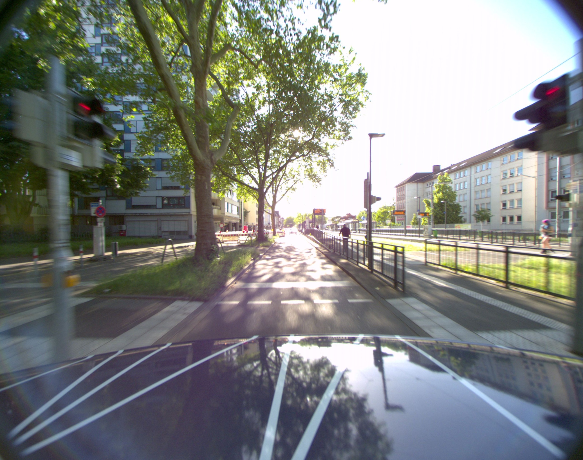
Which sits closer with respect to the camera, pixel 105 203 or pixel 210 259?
pixel 210 259

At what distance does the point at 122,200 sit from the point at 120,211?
5.12 ft

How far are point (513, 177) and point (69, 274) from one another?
6545cm

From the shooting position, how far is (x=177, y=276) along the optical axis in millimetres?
6075

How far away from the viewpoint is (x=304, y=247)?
17.2m

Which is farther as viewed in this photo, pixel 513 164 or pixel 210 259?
pixel 513 164

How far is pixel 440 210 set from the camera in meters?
48.7

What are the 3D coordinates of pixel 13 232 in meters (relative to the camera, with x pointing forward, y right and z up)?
(21.35, -29.08, -0.04)

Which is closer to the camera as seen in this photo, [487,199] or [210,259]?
[210,259]

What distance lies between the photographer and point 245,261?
9115 millimetres

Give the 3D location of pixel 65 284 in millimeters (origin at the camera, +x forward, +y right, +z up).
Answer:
(6380, -7075, -1641)

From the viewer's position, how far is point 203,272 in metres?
6.44

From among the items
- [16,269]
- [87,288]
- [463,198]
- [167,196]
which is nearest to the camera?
[87,288]

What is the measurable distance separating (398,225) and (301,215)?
35.7 metres

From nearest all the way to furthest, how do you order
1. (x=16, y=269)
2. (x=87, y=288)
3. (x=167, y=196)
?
(x=87, y=288) → (x=16, y=269) → (x=167, y=196)

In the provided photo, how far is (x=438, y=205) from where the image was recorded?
1981 inches

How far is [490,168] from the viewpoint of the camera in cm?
4720

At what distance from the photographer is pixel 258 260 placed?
10.7 metres

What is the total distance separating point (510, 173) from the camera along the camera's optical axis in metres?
45.6

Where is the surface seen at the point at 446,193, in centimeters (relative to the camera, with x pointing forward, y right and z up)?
(4884, 3671, 928)

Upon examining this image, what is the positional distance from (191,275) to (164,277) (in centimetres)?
72

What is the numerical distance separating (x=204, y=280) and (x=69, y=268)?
8.89m

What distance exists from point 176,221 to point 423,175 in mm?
78918
